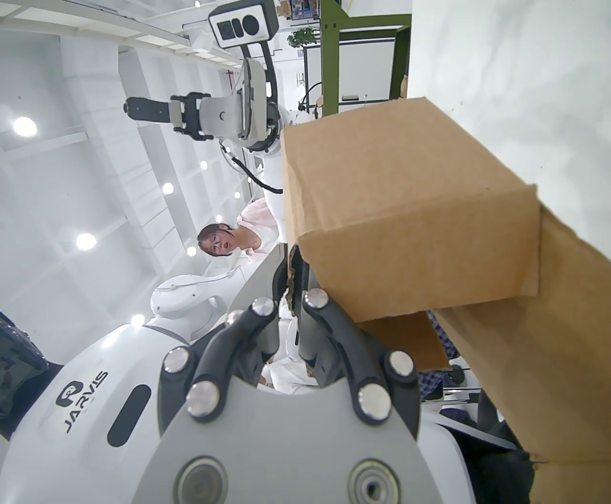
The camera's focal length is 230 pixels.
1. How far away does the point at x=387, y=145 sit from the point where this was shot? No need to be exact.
9 centimeters
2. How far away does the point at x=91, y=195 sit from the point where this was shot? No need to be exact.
351 centimeters
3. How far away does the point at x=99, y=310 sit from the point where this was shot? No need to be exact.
341 centimeters
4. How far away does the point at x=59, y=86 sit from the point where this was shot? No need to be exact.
305 centimeters
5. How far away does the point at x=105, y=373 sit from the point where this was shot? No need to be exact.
27 centimeters
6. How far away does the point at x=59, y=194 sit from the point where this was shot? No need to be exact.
309 centimeters
